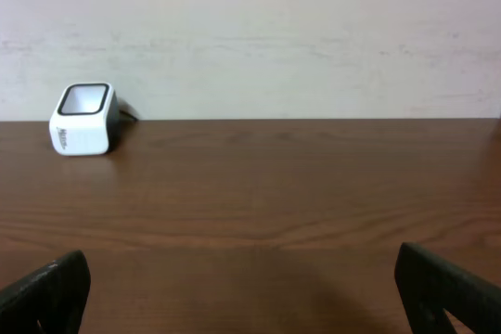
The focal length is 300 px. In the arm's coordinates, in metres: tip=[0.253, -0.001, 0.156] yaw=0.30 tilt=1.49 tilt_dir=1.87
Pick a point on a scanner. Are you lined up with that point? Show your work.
Scanner: pixel (83, 118)
Going straight down, the gripper lands: below the picture
Gap right in the picture: about -0.241 m
Gap up in the picture: about 0.371 m
Picture right, in the arm's axes = (cos(yaw), sin(yaw)) = (cos(0.30), sin(0.30)) = (0.955, 0.296)
Picture up, in the arm's axes = (-sin(yaw), cos(yaw)) = (-0.296, 0.955)
Move = gap right * picture right + gap up * picture up = -0.241 * (0.955, 0.296) + 0.371 * (-0.296, 0.955) = (-0.340, 0.283) m
Target = tip + move = (0.253, -0.001) + (-0.340, 0.283) = (-0.087, 0.282) m
Distance to move = sqrt((-0.340)^2 + 0.283^2) = 0.442 m
Lined up (within 0.02 m)? 0.442 >= 0.02, so no
